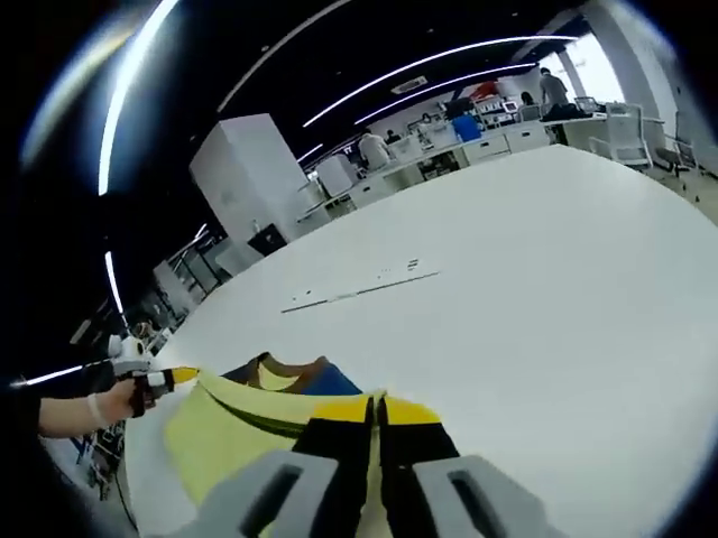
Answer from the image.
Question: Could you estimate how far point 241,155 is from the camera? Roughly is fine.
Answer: Depth: 220 centimetres.

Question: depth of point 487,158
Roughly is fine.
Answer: Roughly 163 centimetres.

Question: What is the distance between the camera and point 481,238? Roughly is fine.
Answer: It's roughly 29 centimetres from the lens.

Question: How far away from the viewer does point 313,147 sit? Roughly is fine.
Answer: Close to 524 centimetres.

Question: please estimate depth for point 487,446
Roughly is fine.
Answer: The depth is 10 centimetres.

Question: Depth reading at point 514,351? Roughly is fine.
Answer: That's 14 centimetres.

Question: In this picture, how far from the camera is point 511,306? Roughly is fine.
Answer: It's about 18 centimetres away.

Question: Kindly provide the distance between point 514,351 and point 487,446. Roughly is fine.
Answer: Just about 7 centimetres.

